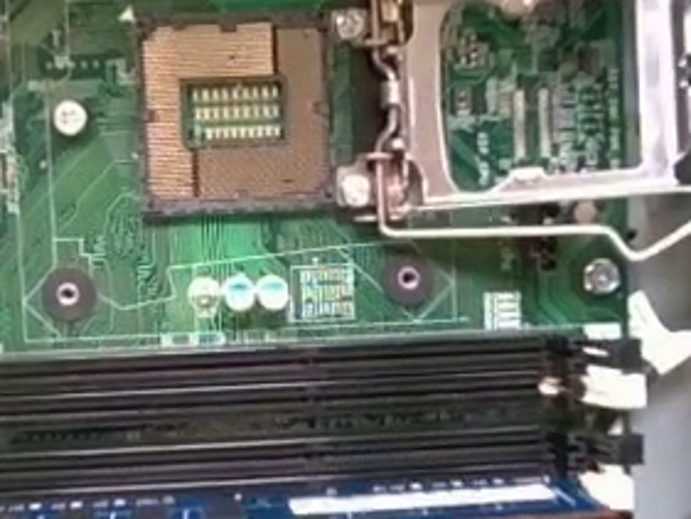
Compute the depth of the spot at pixel <613, 439> in camera coordinates. A rough figure will do. Reply in plain English.
=> From where the picture was taken, the spot at pixel <613, 439> is about 21 cm away.
What is the distance between the camera and the spot at pixel <446, 82>? A rough figure will do. Reply in plain English.
=> The distance between the lens and the spot at pixel <446, 82> is 22 cm.
Say the depth of the spot at pixel <168, 193>. A rough figure will do. Reply in plain English.
=> The spot at pixel <168, 193> appears at a camera distance of 21 cm.
